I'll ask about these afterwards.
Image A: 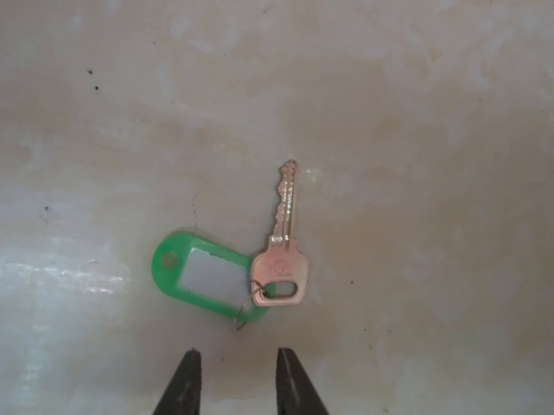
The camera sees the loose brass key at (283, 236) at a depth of 12.1 cm.
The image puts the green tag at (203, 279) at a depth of 11.4 cm.
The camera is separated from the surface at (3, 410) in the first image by 10.2 cm.
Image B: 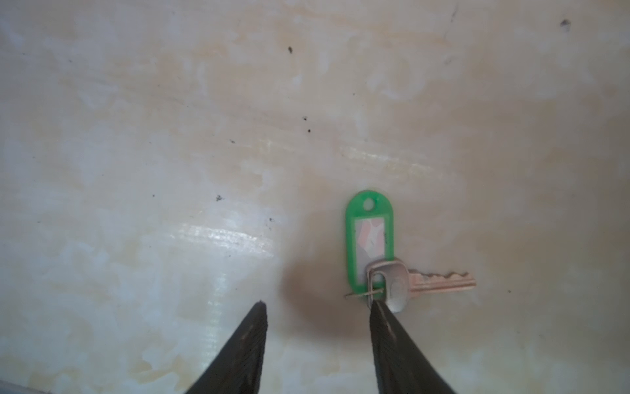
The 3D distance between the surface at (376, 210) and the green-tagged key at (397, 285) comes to 3.6 cm.
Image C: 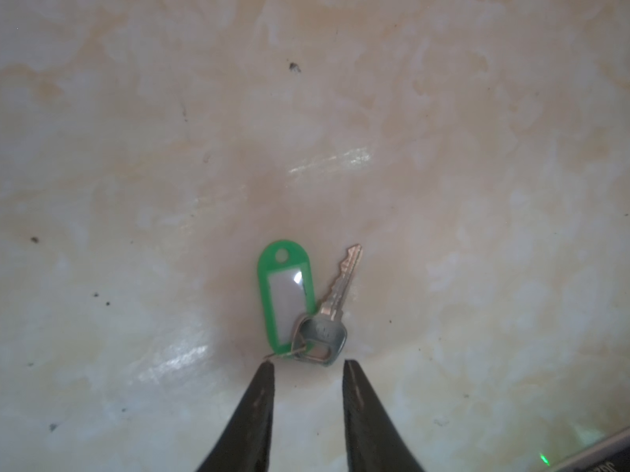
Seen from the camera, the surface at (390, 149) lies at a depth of 11.4 cm.
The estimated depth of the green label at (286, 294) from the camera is 11.3 cm.
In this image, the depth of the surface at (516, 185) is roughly 12.8 cm.
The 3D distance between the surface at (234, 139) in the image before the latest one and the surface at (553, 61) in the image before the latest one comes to 14.2 cm.
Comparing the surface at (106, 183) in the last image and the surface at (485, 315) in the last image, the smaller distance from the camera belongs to the surface at (106, 183) in the last image.
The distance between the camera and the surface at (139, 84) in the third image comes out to 9.4 cm.
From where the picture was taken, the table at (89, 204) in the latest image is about 9.7 cm away.
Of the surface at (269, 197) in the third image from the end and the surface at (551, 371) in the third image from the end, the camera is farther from the surface at (551, 371) in the third image from the end.
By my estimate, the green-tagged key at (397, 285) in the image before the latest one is 10.7 cm from the camera.
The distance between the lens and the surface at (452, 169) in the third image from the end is 13.7 cm.
